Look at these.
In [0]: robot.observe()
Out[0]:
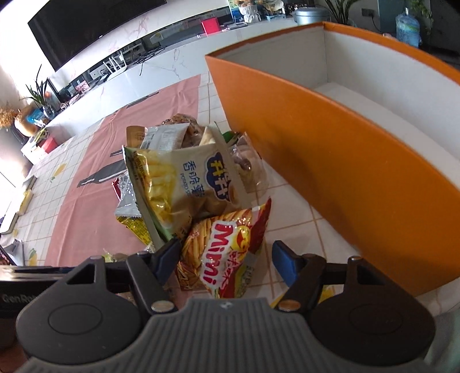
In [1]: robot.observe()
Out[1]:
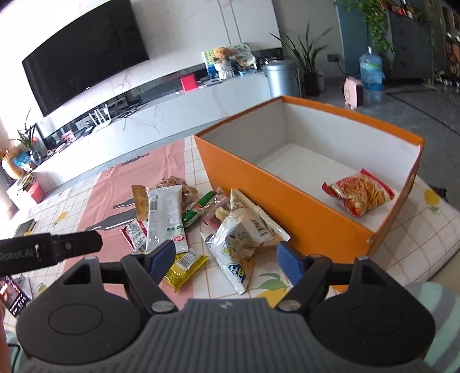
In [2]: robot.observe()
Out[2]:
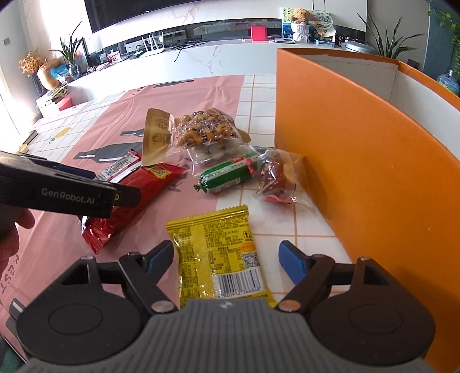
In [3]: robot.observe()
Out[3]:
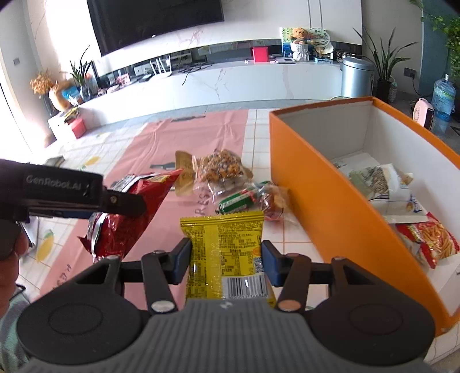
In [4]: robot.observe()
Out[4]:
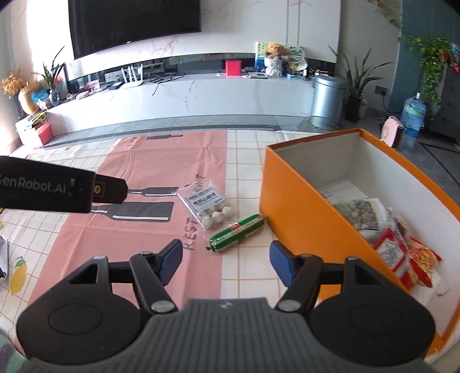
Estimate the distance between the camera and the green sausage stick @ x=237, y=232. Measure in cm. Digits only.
27.6

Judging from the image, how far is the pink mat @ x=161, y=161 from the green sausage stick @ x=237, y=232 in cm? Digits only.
25.2

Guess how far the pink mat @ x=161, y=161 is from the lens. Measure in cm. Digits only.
43.8

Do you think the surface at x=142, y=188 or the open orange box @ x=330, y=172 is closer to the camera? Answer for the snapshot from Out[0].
open orange box @ x=330, y=172

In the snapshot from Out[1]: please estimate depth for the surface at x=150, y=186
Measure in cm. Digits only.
47.0

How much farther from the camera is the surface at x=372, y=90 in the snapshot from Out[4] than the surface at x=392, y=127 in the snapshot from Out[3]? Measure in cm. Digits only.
139.8

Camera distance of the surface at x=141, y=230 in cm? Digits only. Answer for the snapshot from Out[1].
32.8

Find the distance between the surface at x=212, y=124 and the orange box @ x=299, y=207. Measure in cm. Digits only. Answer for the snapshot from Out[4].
141.0

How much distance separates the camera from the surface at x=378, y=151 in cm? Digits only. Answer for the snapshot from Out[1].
29.2

